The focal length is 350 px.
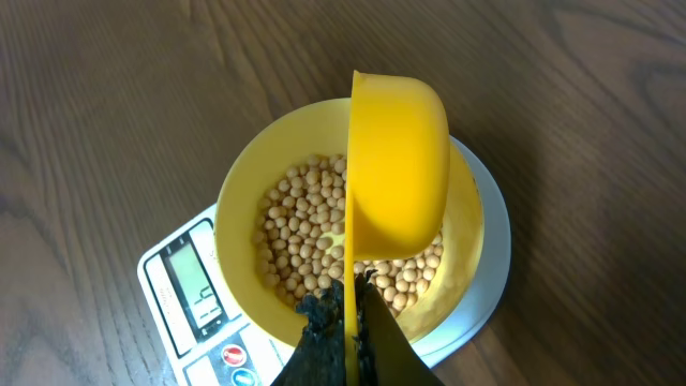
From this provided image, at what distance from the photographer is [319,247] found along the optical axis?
184 millimetres

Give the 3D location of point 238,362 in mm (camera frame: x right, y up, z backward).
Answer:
(-57, -97, -196)

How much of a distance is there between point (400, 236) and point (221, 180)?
19.5cm

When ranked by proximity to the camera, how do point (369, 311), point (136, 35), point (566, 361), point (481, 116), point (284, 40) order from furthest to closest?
point (136, 35) → point (284, 40) → point (481, 116) → point (566, 361) → point (369, 311)

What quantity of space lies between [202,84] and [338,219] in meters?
0.19

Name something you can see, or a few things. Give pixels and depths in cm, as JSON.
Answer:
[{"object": "scoop", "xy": [396, 161], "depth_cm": 9.4}]

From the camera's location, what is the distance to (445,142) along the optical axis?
100 millimetres

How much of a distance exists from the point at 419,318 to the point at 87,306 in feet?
0.75

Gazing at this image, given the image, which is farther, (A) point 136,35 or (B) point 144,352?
(A) point 136,35

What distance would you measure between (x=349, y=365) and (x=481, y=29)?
30.1 centimetres

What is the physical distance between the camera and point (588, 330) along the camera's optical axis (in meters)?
0.20

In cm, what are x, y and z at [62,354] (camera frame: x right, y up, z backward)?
(-18.3, -10.8, -22.8)

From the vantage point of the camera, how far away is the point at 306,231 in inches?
7.37

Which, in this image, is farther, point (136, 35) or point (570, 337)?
point (136, 35)

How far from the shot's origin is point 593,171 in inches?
9.12

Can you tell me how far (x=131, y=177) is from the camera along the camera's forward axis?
0.27 metres

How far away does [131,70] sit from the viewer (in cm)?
31.5

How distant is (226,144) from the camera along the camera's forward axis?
27.3 centimetres
